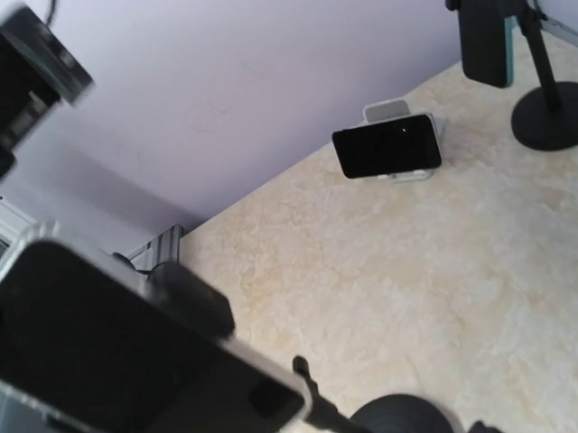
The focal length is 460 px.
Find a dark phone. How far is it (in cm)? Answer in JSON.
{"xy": [400, 144], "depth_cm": 55.6}
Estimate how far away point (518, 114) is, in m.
0.531
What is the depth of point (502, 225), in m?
0.463
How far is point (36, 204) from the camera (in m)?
0.788
